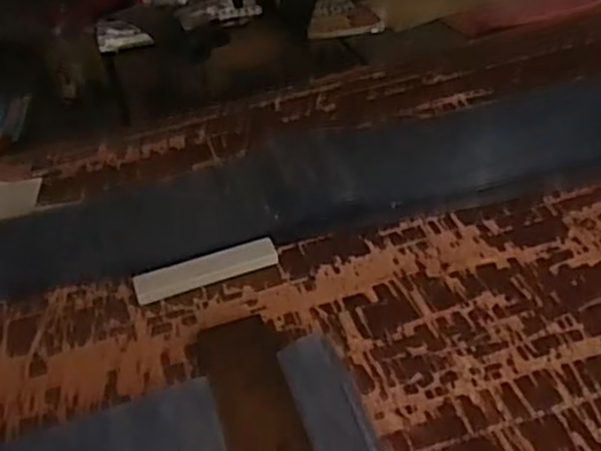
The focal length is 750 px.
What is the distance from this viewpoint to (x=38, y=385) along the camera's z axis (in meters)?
0.52

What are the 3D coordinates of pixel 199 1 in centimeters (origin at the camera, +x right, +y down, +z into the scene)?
(-13.3, -29.5, 98.6)

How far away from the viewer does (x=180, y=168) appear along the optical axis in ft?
2.34

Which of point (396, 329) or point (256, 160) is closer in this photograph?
point (396, 329)

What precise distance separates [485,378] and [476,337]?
0.04m

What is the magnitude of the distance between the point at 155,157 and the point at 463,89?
0.32 meters

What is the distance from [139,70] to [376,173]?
0.41m

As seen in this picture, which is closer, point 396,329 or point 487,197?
point 396,329

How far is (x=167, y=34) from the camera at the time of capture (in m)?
0.83

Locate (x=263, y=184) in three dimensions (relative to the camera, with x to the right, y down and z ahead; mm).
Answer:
(-31, -34, 634)

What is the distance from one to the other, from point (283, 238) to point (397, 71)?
312 mm

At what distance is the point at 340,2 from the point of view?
103.4 cm

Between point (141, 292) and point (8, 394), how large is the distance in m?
0.12

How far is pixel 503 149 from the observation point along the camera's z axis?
68.4 centimetres

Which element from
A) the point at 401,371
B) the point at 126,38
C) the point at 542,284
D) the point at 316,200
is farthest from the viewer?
the point at 126,38

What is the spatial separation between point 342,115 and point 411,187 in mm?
156

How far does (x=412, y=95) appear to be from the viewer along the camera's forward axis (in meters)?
0.78

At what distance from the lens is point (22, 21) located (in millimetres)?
1136

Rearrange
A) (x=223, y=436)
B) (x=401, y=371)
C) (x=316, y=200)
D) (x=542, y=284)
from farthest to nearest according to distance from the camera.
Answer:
(x=316, y=200) → (x=542, y=284) → (x=401, y=371) → (x=223, y=436)

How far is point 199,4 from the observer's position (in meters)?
0.98

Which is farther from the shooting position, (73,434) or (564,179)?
(564,179)

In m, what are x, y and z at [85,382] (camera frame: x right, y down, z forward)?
(-0.149, 0.109, 0.519)

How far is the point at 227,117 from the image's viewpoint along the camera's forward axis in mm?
785
